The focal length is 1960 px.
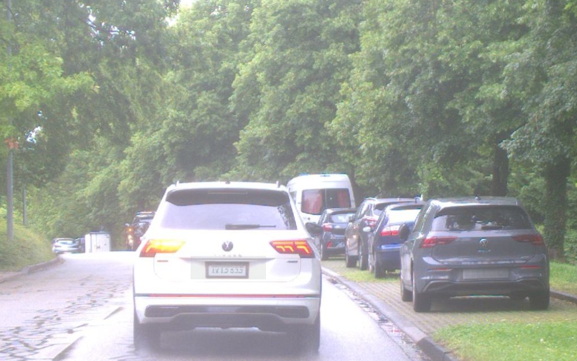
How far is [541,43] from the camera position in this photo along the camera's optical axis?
43.6 m

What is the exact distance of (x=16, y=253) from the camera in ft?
158

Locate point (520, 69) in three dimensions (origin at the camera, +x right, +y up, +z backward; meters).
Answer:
(5.71, 2.72, -48.36)

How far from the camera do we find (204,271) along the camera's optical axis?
17720 millimetres

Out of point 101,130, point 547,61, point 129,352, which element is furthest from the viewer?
point 101,130

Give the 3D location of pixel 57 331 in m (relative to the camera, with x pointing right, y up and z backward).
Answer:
(-2.64, -1.70, -22.22)

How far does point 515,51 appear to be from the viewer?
158 feet

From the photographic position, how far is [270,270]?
17.7 meters

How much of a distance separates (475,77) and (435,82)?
5.98m

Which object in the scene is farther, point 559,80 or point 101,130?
point 101,130

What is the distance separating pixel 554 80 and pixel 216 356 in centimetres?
2553

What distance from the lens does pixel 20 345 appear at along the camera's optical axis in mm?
20223

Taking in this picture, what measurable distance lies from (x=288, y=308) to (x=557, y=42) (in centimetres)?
2536

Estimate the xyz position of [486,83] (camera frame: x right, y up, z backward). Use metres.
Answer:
(5.56, 2.72, -55.15)

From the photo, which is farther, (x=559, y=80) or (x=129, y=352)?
(x=559, y=80)

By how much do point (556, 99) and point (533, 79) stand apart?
676 millimetres

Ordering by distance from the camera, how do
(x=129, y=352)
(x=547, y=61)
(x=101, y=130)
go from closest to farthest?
(x=129, y=352) < (x=547, y=61) < (x=101, y=130)

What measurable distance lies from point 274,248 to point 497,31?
33.0 meters

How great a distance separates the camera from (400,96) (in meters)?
52.7

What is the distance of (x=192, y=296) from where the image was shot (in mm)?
17683

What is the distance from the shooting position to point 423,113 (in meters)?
52.2

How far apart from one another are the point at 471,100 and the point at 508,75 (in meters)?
1.37

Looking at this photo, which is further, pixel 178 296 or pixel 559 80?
pixel 559 80
